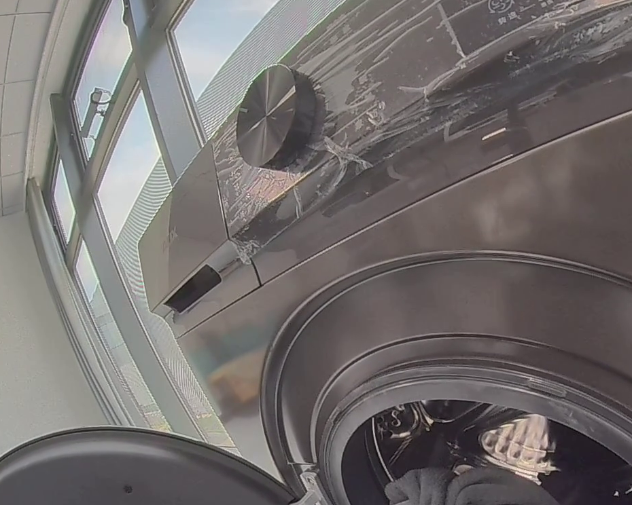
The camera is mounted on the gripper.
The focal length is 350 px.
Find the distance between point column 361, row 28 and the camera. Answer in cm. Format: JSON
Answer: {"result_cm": 17.2}
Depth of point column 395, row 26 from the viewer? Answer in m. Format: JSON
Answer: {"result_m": 0.157}
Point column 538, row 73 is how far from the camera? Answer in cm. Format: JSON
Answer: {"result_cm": 11.7}
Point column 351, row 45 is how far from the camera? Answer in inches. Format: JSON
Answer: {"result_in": 6.9}
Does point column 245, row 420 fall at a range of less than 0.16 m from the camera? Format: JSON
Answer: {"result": false}
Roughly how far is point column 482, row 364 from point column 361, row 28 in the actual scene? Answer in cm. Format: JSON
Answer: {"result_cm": 19.1}
